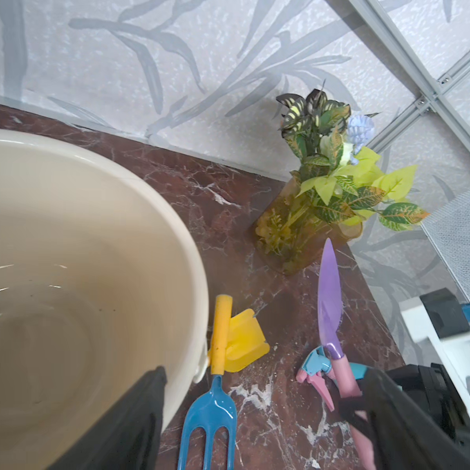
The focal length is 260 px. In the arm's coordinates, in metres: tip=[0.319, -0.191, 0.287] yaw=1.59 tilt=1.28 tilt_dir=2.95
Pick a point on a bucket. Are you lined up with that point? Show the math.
Bucket: pixel (48, 281)
Spot straight below the gripper: (100, 450)
Gap right in the picture ~ -0.107 m
Gap up in the picture ~ 0.130 m
Picture right, in the arm's axes = (cos(yaw), sin(yaw)) = (cos(1.59), sin(1.59)) = (-0.019, 1.000)
Picture up, in the arm's axes = (-sin(yaw), cos(yaw)) = (-1.000, -0.019)
Move = gap right * picture right + gap up * picture up = -0.107 * (-0.019, 1.000) + 0.130 * (-1.000, -0.019) = (-0.128, -0.109) m
New position = tip + move = (0.319, -0.191) + (-0.128, -0.109) = (0.191, -0.300) m
Length of the move = sqrt((-0.128)**2 + (-0.109)**2) = 0.168 m
Lined up (within 0.02 m)? 0.168 >= 0.02, so no
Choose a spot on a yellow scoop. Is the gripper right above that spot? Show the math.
Yellow scoop: pixel (246, 345)
Spot straight below the gripper: (100, 450)
Gap right in the picture ~ 0.156 m
Gap up in the picture ~ 0.127 m
Picture right, in the arm's axes = (cos(yaw), sin(yaw)) = (cos(1.59), sin(1.59)) = (-0.019, 1.000)
Picture up, in the arm's axes = (-sin(yaw), cos(yaw)) = (-1.000, -0.019)
Move = gap right * picture right + gap up * picture up = 0.156 * (-0.019, 1.000) + 0.127 * (-1.000, -0.019) = (-0.130, 0.154) m
New position = tip + move = (0.319, -0.191) + (-0.130, 0.154) = (0.189, -0.037) m
Length of the move = sqrt((-0.130)**2 + 0.154**2) = 0.202 m
Lined up (within 0.02 m)? 0.202 >= 0.02, so no
